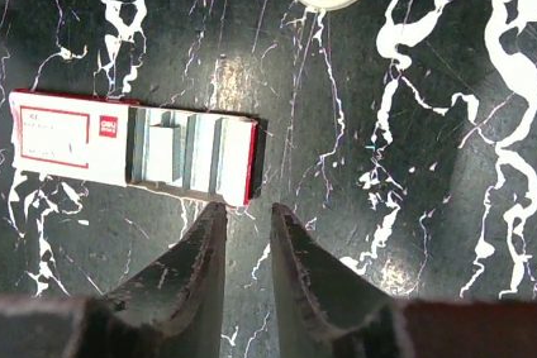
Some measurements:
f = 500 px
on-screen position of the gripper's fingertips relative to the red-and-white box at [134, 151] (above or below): below
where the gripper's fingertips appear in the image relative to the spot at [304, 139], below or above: below
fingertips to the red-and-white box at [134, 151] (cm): 10.2
